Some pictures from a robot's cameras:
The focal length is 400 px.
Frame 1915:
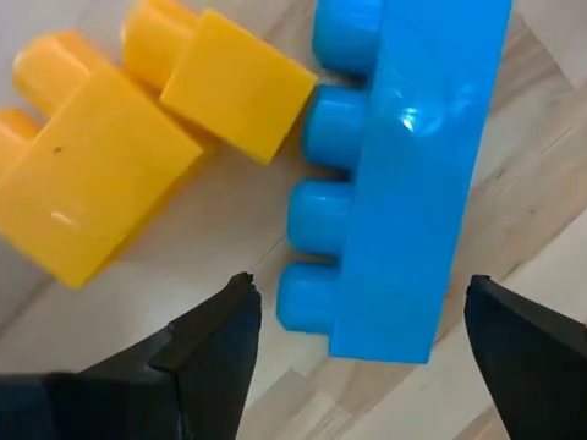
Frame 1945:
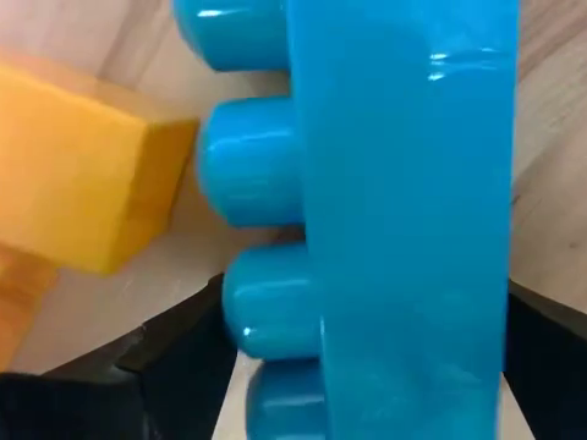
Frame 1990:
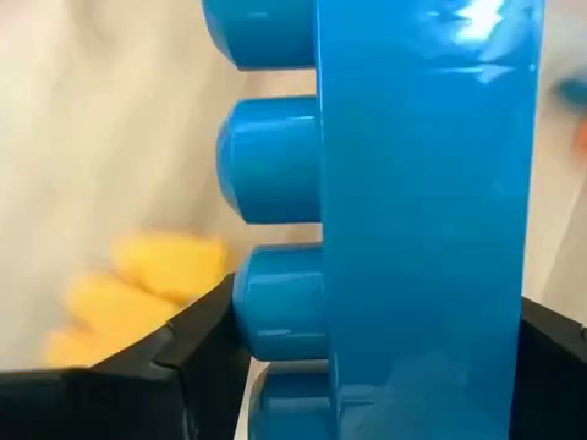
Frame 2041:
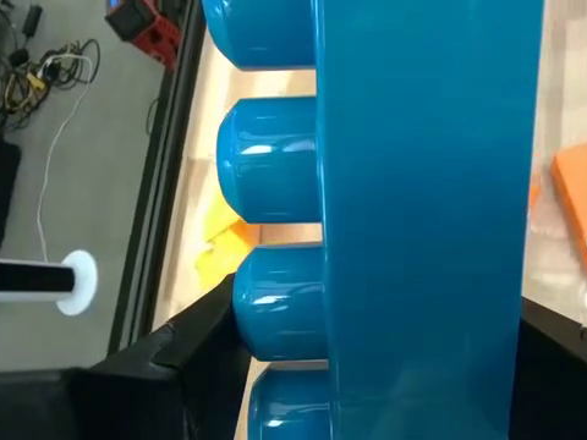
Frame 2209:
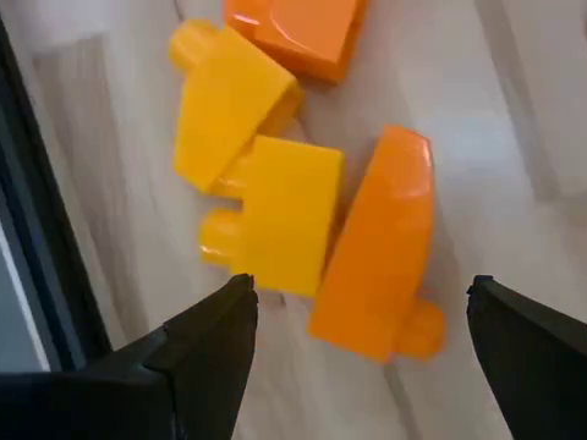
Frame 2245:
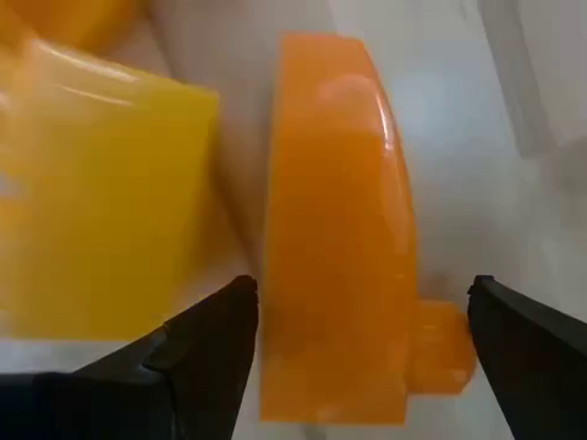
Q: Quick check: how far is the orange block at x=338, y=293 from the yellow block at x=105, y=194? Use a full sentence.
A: From the orange block at x=338, y=293 to the yellow block at x=105, y=194 it is 6.1 centimeters.
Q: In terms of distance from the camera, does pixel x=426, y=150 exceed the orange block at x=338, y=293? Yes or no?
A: yes
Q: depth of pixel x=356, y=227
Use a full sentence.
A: Pixel x=356, y=227 appears at a camera distance of 9.9 centimeters.
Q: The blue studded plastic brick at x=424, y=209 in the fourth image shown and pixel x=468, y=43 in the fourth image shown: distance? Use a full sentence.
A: The actual distance between the blue studded plastic brick at x=424, y=209 in the fourth image shown and pixel x=468, y=43 in the fourth image shown is close to 2.8 centimeters.
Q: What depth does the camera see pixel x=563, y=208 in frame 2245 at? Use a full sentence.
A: The distance from the camera to pixel x=563, y=208 in frame 2245 is 12.1 centimeters.
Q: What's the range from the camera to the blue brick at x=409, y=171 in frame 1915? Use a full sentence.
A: The image puts the blue brick at x=409, y=171 in frame 1915 at a depth of 12.4 centimeters.
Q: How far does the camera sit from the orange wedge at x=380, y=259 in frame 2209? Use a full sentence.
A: The distance between the lens and the orange wedge at x=380, y=259 in frame 2209 is 16.2 centimeters.
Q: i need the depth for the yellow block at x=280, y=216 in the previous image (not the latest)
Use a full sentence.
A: The distance from the camera to the yellow block at x=280, y=216 in the previous image (not the latest) is 16.8 centimeters.
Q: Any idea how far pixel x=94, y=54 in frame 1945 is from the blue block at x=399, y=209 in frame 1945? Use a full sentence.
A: As the crow flies, pixel x=94, y=54 in frame 1945 to the blue block at x=399, y=209 in frame 1945 is 7.9 centimeters.
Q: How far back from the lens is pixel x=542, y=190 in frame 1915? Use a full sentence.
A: The estimated depth of pixel x=542, y=190 in frame 1915 from the camera is 15.9 centimeters.
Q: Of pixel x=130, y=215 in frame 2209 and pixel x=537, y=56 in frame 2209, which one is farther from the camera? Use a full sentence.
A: As for pixel x=537, y=56 in frame 2209 and pixel x=130, y=215 in frame 2209, the farther away is pixel x=130, y=215 in frame 2209.
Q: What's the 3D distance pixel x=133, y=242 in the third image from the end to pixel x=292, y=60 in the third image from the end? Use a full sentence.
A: A straight line from pixel x=133, y=242 in the third image from the end to pixel x=292, y=60 in the third image from the end would be 183.7 centimeters long.
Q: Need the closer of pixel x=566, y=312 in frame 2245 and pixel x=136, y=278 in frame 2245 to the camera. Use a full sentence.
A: When pixel x=566, y=312 in frame 2245 and pixel x=136, y=278 in frame 2245 are compared by distance to the camera, the closer is pixel x=136, y=278 in frame 2245.
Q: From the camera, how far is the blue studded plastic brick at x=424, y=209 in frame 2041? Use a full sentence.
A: The distance from the camera to the blue studded plastic brick at x=424, y=209 in frame 2041 comes out to 6.9 centimeters.
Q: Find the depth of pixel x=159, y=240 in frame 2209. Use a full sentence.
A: Seen from the camera, pixel x=159, y=240 in frame 2209 lies at a depth of 21.0 centimeters.
